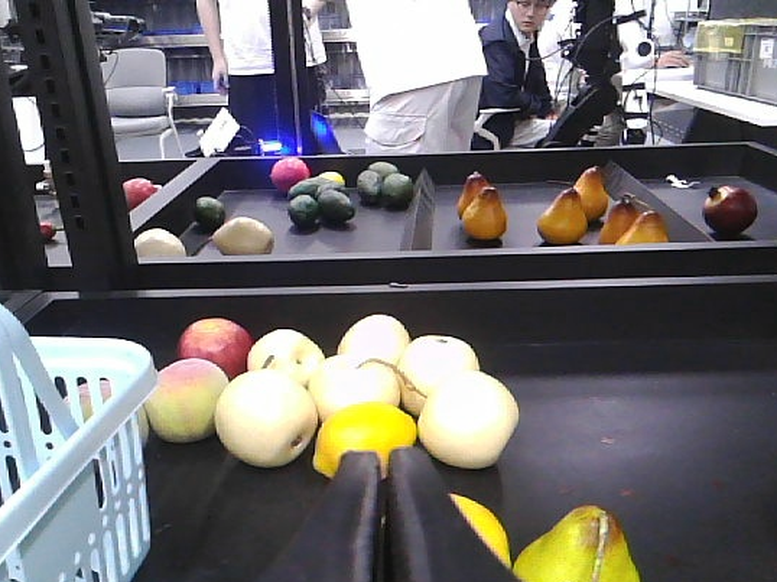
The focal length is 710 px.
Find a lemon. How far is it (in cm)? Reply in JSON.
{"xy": [364, 431], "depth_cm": 57.0}
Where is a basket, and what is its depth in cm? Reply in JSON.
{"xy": [6, 478], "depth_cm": 53.8}
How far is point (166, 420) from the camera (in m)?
0.639
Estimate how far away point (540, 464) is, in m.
0.611
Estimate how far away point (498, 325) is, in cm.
82.7
